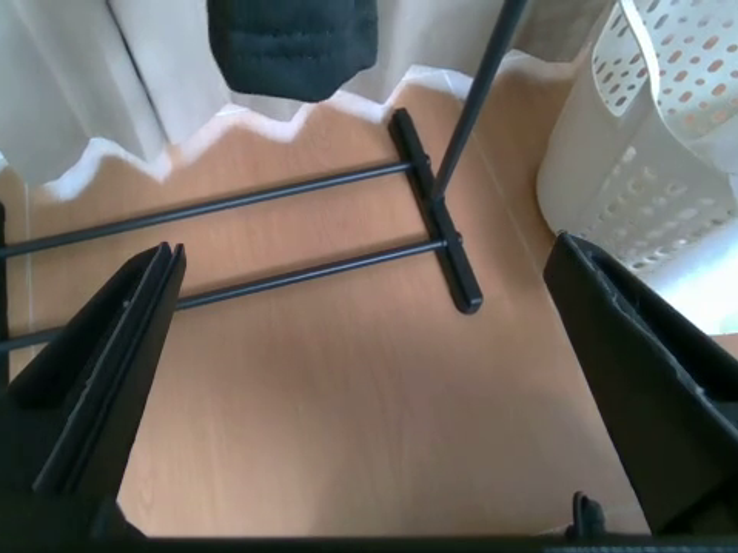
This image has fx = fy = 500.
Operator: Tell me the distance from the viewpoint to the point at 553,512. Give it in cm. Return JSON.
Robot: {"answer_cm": 71}
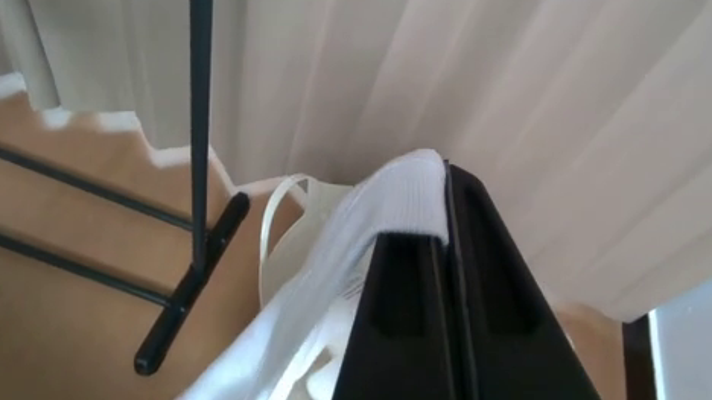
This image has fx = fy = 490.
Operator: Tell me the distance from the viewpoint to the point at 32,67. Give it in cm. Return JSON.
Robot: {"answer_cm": 99}
